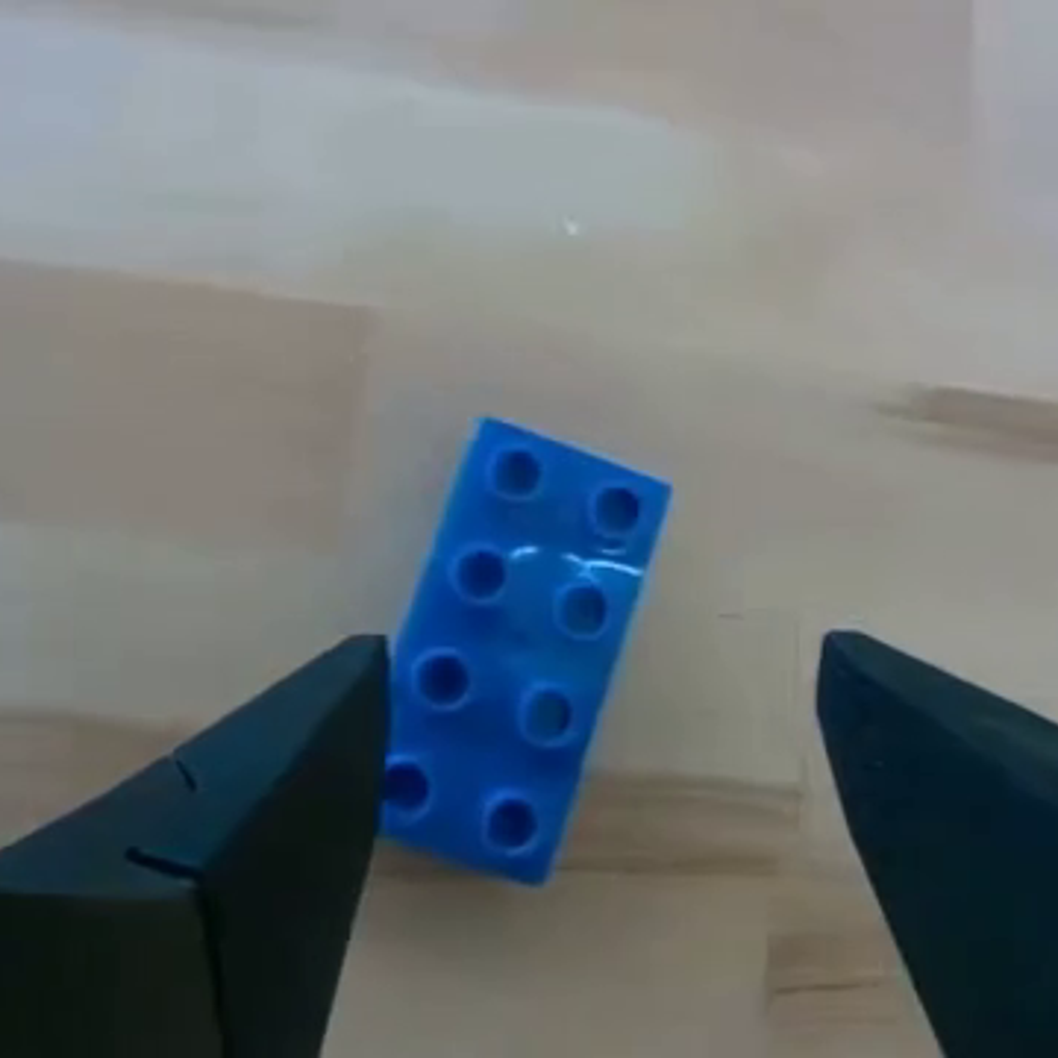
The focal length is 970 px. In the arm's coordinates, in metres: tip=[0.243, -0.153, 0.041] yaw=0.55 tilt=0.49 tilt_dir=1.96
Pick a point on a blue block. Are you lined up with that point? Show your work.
Blue block: pixel (530, 648)
Going straight down, the gripper lands at: (586, 676)
Gap right in the image ≈ -0.009 m
Gap up in the image ≈ 0.004 m
Image right, in the arm's axes = (cos(yaw), sin(yaw)) = (cos(0.55), sin(0.55)) = (0.853, 0.523)
Image up, in the arm's axes = (-sin(yaw), cos(yaw)) = (-0.523, 0.853)
Move = gap right * image right + gap up * image up = -0.009 * (0.853, 0.523) + 0.004 * (-0.523, 0.853) = (-0.010, -0.001) m
Target = tip + move = (0.243, -0.153) + (-0.010, -0.001) = (0.233, -0.154) m
Distance to move = sqrt((-0.010)^2 + (-0.001)^2) = 0.010 m
Lined up (within 0.02 m)? 0.010 < 0.02, so yes
